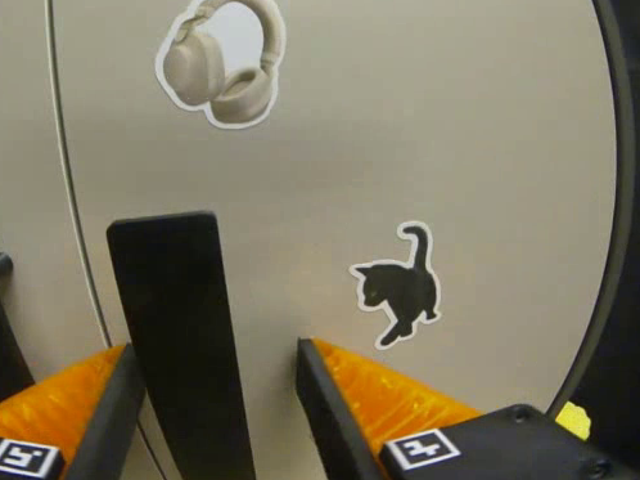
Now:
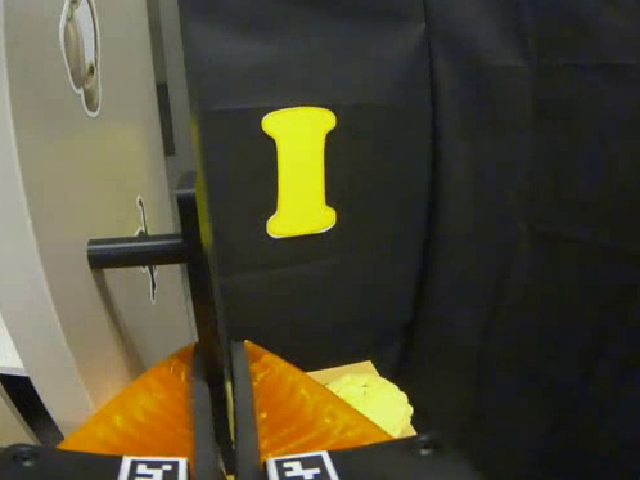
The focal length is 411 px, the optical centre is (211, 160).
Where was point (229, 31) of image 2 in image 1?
hidden
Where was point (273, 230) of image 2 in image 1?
hidden
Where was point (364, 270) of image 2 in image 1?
hidden
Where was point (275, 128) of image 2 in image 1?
hidden
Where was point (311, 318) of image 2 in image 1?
hidden
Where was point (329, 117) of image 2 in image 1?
hidden
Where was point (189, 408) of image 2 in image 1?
on the gripper
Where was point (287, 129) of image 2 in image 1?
hidden
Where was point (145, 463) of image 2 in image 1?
on the gripper
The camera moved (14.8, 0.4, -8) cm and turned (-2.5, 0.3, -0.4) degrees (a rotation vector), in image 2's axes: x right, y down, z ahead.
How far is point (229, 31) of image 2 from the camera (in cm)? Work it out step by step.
In image 1: hidden, so can't triangulate
Depth: about 62.3 cm
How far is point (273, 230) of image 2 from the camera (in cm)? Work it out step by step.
In image 1: hidden, so can't triangulate
Depth: about 69.1 cm
